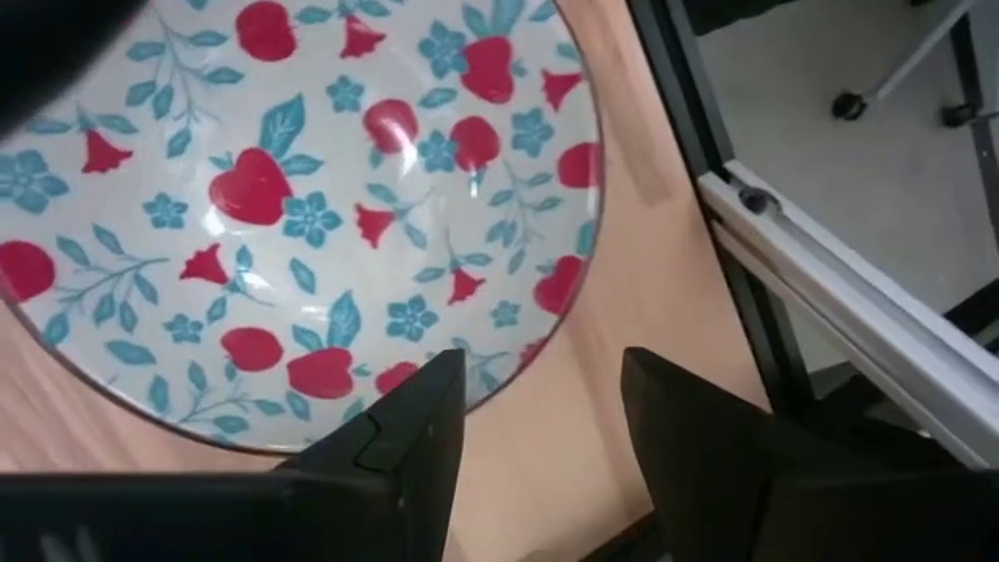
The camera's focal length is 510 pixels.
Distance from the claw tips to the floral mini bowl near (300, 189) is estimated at nine centimetres.
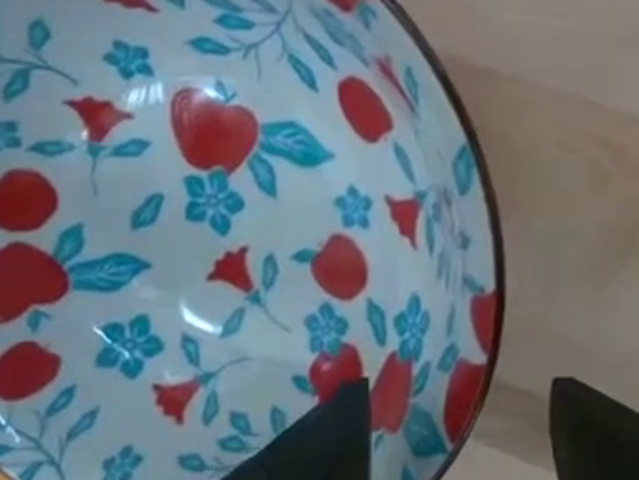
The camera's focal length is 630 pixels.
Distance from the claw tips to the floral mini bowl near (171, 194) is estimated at eight centimetres.
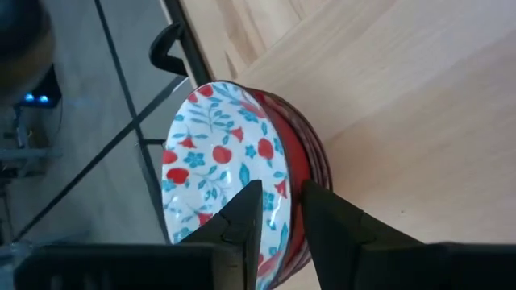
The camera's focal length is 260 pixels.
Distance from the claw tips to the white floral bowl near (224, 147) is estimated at eight centimetres.
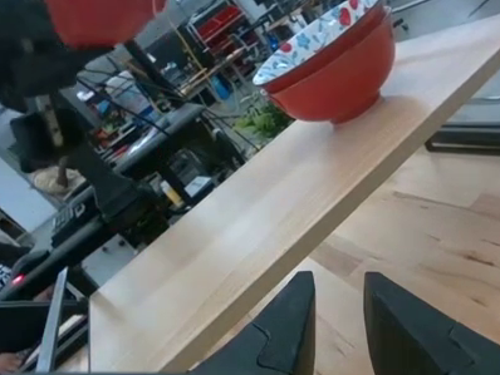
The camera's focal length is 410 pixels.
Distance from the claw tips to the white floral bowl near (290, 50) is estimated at thirty-one centimetres.
